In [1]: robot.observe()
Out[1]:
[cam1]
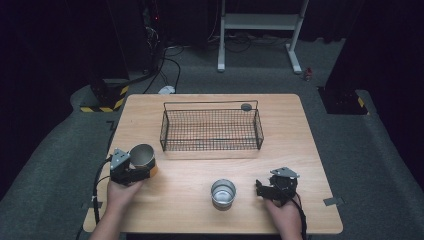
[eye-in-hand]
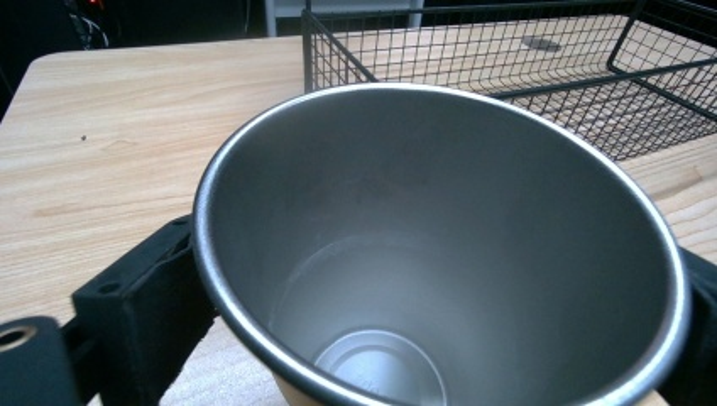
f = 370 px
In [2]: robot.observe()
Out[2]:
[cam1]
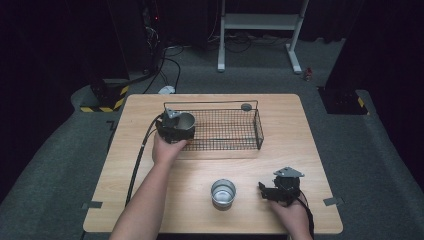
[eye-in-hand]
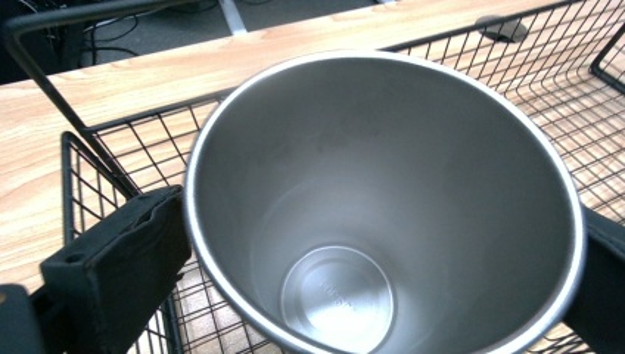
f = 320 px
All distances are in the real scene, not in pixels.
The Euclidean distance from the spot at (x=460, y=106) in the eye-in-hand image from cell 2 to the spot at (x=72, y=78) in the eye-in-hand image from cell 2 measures 11.9 in.
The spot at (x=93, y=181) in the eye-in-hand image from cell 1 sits 8.9 in from the camera.
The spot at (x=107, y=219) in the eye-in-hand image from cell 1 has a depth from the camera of 8.1 in.
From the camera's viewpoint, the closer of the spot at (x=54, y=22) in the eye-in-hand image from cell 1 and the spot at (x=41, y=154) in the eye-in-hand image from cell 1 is the spot at (x=41, y=154) in the eye-in-hand image from cell 1.
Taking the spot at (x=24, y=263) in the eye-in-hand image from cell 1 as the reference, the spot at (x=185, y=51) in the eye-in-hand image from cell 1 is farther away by 7.6 in.
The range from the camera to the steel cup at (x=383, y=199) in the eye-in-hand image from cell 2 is 5.1 in.
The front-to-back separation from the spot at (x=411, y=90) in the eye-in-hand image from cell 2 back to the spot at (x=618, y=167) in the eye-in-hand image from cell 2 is 4.5 in.
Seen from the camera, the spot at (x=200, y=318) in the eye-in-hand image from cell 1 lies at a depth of 3.1 in.
